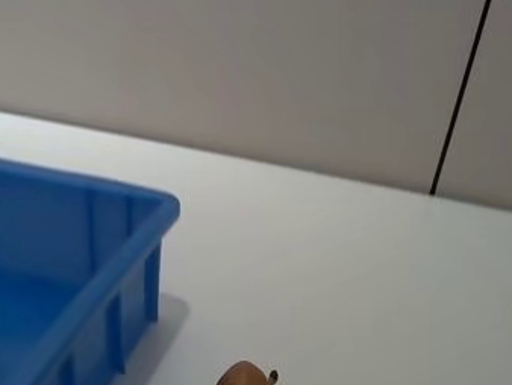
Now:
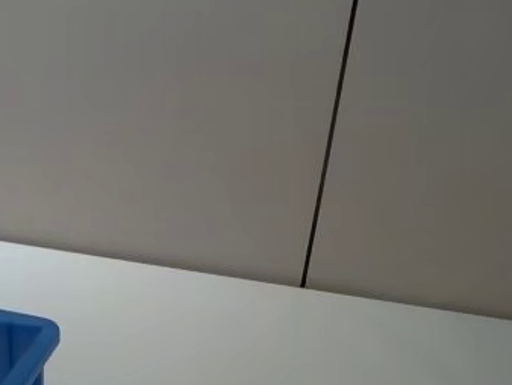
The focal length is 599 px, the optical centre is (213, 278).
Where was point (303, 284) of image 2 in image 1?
[433, 191]
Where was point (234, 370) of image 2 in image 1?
[356, 273]
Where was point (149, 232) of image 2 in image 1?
[271, 130]
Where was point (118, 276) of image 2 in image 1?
[237, 174]
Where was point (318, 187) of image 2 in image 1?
[467, 82]
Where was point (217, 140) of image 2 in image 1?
[355, 26]
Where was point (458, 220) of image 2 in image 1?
out of view
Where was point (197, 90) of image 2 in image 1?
out of view
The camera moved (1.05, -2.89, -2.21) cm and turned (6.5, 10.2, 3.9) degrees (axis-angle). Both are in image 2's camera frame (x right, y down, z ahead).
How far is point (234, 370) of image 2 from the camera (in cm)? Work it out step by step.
In image 1: (356, 273)
Lens distortion: small
Corrected for the turn = (356, 273) rotated by (-6.5, -10.2, -3.9) degrees = (249, 335)
Parallax in y = 335 - 370 = -35 px
Pixels from centre = 335 - 278 = 57 px
Depth = (focal length · move down - pixels from centre · move ahead) / parallax = (599 · (-2.89) - 57 · (-2.21)) / (-35) = (-1731.11 - (-125.97)) / (-35) = -1605.14 / (-35) = 45.9 cm
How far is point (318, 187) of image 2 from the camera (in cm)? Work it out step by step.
In image 1: (467, 82)
Lens distortion: small
Corrected for the turn = (467, 82) rotated by (-6.5, -10.2, -3.9) degrees = (333, 151)
Parallax in y = 151 - 187 = -36 px
Pixels from centre = 151 - 278 = -127 px
Depth = (focal length · move down - pixels from centre · move ahead) / parallax = (599 · (-2.89) - (-127) · (-2.21)) / (-36) = (-1731.11 - 280.67) / (-36) = -2011.78 / (-36) = 55.9 cm
